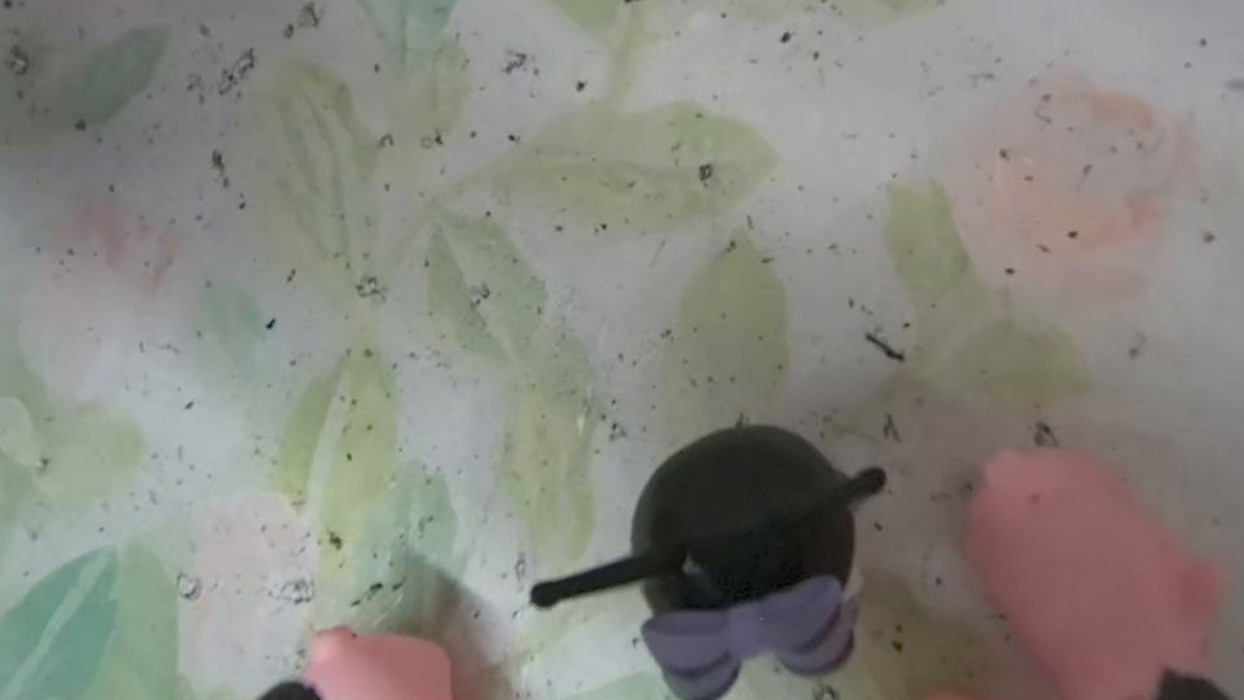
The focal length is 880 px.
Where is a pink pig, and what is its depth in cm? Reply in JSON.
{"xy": [1095, 584], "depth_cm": 14.4}
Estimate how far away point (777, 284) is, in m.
0.185
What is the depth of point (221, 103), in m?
0.213
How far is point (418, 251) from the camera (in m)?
0.198
